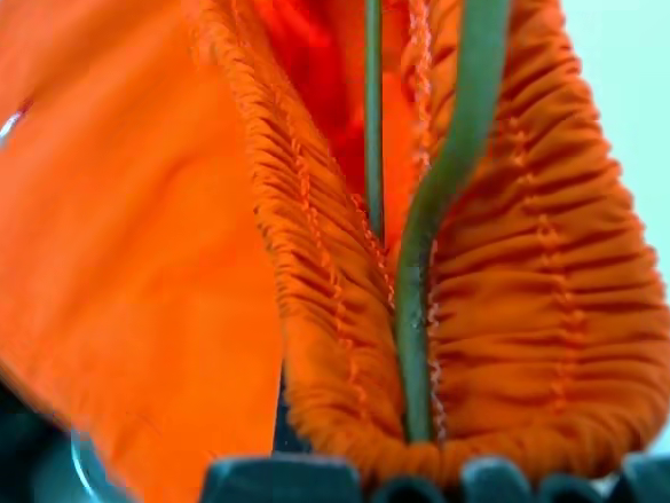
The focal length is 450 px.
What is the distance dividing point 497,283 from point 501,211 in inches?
0.69

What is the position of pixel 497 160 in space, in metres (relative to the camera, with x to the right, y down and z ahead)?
(0.039, -0.022, 0.106)

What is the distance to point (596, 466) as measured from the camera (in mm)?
79

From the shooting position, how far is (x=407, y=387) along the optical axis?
100 millimetres

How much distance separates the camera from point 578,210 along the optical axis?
0.103 meters

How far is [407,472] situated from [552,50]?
99 mm

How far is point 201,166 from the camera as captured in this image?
17.2 cm

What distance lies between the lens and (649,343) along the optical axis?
3.55 inches

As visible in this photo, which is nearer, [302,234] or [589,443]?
[589,443]

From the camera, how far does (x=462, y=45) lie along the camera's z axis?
0.105 m

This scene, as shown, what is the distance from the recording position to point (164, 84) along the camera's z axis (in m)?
0.183

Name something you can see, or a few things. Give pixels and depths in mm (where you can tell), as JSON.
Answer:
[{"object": "gathered elastic", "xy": [551, 317], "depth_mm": 98}, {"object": "hanger wire", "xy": [420, 305]}]

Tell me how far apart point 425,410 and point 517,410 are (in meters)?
0.019

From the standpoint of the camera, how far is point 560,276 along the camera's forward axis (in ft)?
0.330

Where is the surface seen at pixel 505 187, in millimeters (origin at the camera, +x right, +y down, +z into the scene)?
(41, -15, 107)

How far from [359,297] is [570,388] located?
48 millimetres
